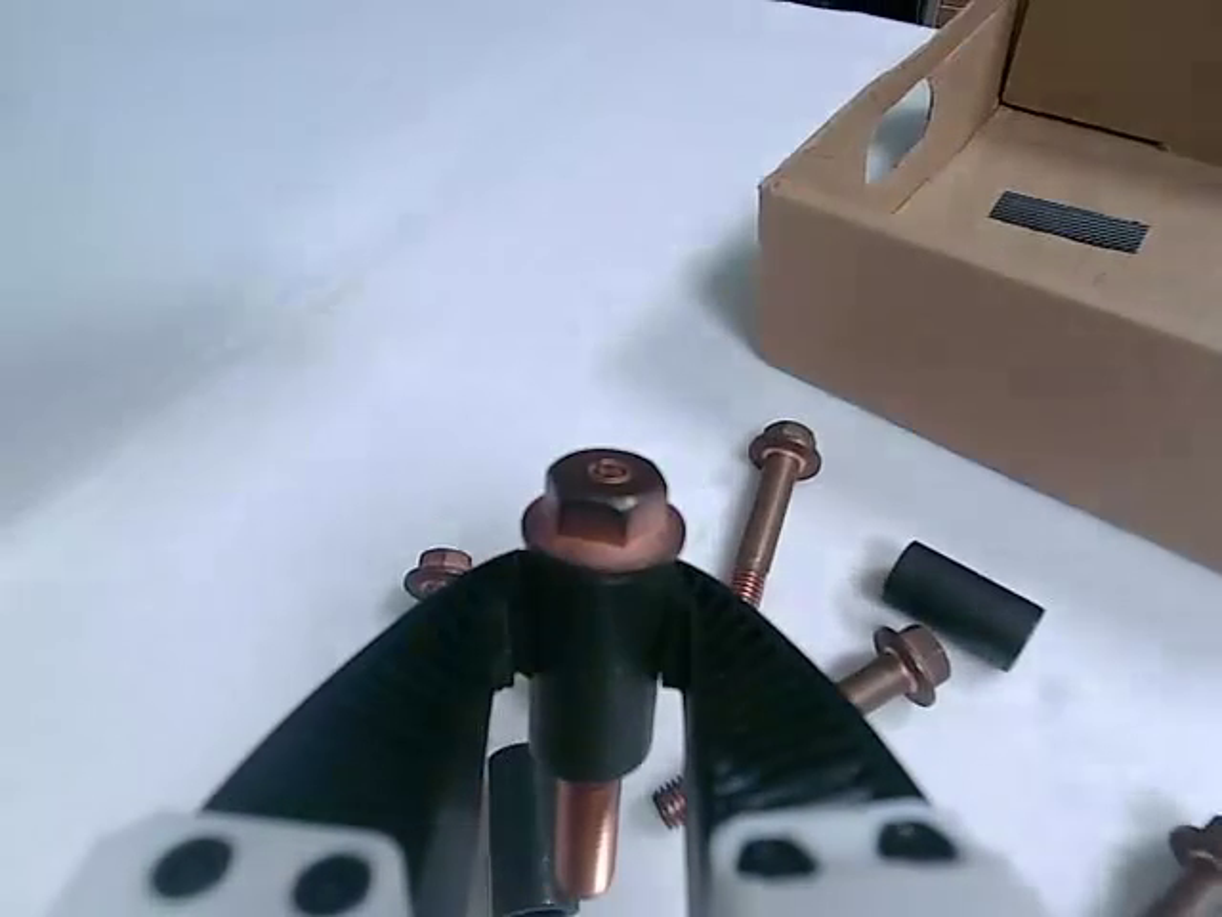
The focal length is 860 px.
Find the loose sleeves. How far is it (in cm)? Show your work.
Position in the image: (963, 602)
Edges: (943, 634), (977, 574)
Size in pixels = sqrt((977 - 943)**2 + (634 - 574)**2) = 69 px
Real size ~ 1.6 cm
Depth = focal length * real size / size in pixels = 860 * 1.6 / 69 = 19.9 cm
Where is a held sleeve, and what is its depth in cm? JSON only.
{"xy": [590, 679], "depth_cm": 11.8}
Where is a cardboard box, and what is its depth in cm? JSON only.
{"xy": [915, 325], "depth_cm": 22.7}
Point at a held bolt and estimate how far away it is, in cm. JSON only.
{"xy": [602, 507], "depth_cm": 11.0}
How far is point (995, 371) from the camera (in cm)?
22.1
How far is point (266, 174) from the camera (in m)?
0.383
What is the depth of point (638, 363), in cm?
28.7
